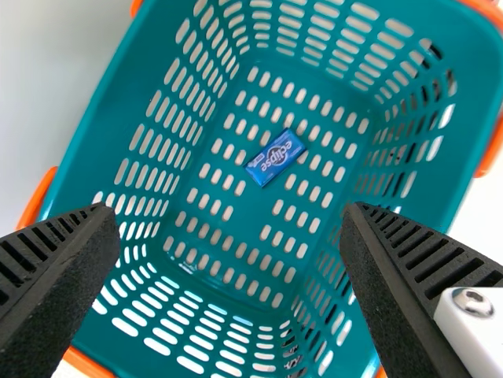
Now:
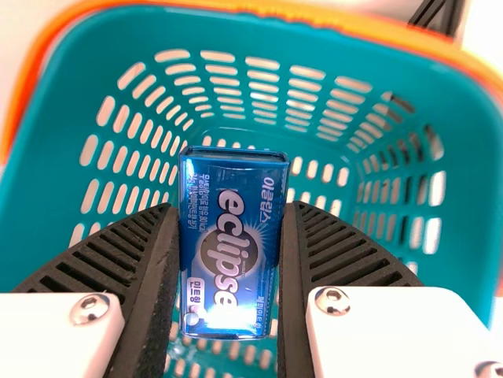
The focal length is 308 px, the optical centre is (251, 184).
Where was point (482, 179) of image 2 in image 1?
[483, 100]
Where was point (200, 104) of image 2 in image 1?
[261, 31]
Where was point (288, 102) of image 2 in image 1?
[337, 42]
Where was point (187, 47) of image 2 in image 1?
out of view
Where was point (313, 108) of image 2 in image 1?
[357, 51]
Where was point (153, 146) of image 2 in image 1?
[217, 56]
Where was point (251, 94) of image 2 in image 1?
[309, 29]
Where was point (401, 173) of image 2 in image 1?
[418, 113]
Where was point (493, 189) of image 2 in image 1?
[489, 106]
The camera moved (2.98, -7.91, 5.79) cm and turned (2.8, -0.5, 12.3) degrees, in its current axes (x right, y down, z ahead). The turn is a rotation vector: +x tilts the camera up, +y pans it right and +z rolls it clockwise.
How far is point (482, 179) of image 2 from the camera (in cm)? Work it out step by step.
In image 1: (483, 100)
Lens distortion: small
Corrected for the turn = (483, 100) rotated by (-2.8, 0.5, -12.3) degrees = (462, 68)
Disparity in y = 68 − 179 = -111 px
Pixels from centre = 68 − 184 = -116 px
Depth = (focal length × move down − pixels from centre × move ahead) / disparity = (308 × (-7.91) − (-116) × 5.79) / (-111) = (-2436.28 − (-671.64)) / (-111) = -1764.64 / (-111) = 15.9 cm
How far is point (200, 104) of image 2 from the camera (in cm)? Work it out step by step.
In image 1: (261, 31)
Lens distortion: small
Corrected for the turn = (261, 31) rotated by (-2.8, 0.5, -12.3) degrees = (233, 50)
Disparity in y = 50 − 104 = -54 px
Pixels from centre = 50 − 184 = -134 px
Depth = (focal length × move down − pixels from centre × move ahead) / disparity = (308 × (-7.91) − (-134) × 5.79) / (-54) = (-2436.28 − (-775.86)) / (-54) = -1660.42 / (-54) = 30.7 cm
